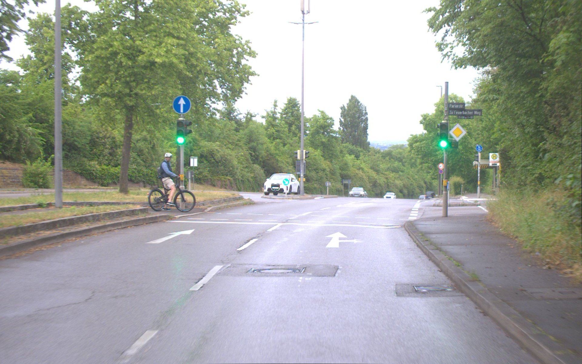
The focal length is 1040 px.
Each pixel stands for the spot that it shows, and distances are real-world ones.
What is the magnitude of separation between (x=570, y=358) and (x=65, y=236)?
13282mm

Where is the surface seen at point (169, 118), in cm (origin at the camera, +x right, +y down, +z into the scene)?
(-441, -217, 3825)

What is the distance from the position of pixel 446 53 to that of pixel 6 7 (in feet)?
54.4

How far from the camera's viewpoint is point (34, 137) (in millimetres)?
62604

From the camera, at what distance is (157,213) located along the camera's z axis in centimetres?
2850

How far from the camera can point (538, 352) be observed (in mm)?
8219

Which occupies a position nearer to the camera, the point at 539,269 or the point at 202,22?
the point at 539,269

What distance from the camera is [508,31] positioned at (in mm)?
22728

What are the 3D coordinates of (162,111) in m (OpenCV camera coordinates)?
(-4.66, -2.46, 38.26)

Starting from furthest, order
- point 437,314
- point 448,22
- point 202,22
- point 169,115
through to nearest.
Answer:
point 169,115 > point 202,22 > point 448,22 > point 437,314

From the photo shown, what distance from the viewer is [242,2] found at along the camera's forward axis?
144 ft

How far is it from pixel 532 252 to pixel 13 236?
8462mm

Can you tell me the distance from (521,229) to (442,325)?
10.5 meters

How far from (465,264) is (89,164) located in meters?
62.1

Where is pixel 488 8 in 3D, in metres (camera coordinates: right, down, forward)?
(4.58, -3.88, 23.85)

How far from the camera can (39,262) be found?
609 inches

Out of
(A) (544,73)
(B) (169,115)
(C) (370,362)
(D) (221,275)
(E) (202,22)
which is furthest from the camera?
(B) (169,115)

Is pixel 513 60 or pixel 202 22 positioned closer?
pixel 513 60

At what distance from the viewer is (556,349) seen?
25.4ft

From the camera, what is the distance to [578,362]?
720 cm

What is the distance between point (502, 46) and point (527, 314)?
1625cm

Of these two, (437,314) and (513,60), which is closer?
(437,314)

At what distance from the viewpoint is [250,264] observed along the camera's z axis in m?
16.0
